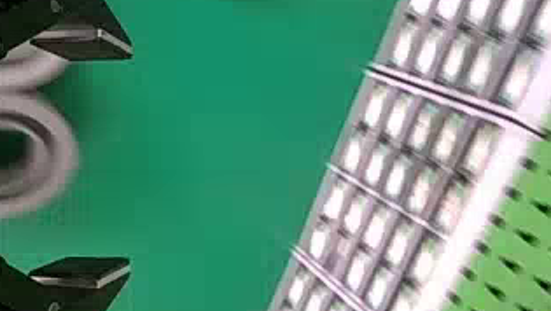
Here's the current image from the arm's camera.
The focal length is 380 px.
real distance the surface at <184, 152> to the surface at <340, 72>:
10 inches
real distance the surface at <102, 119> to the surface at <77, 196>:
3 inches
real distance the surface at <417, 290> to the surface at <37, 210>:
18 inches
the surface at <184, 152> camera distance:
17 inches
the surface at <102, 119> observed depth:
14 inches
the surface at <417, 290> vs the surface at <77, 196> nearer:
The surface at <77, 196>
